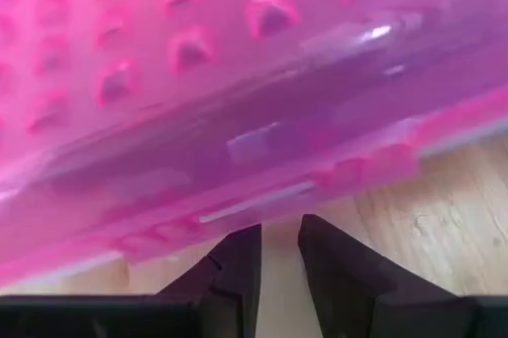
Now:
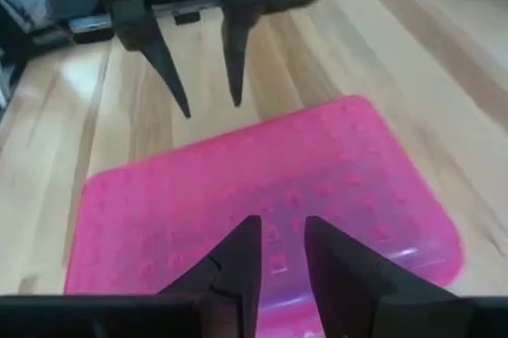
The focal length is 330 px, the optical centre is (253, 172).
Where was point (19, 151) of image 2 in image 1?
out of view
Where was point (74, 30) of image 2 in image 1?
out of view
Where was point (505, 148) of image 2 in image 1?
out of view
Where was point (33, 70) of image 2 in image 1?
out of view
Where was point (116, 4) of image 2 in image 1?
out of view
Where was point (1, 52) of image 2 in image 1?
out of view
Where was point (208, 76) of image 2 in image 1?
out of view
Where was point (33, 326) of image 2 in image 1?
on the gripper
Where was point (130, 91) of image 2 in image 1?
out of view
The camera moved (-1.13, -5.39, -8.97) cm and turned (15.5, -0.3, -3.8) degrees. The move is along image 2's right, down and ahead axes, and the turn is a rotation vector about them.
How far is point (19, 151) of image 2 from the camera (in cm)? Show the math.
Match in image 1: out of view, so can't triangulate
Estimated depth: about 36.8 cm
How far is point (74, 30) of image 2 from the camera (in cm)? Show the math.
Match in image 1: out of view, so can't triangulate
Estimated depth: about 23.3 cm
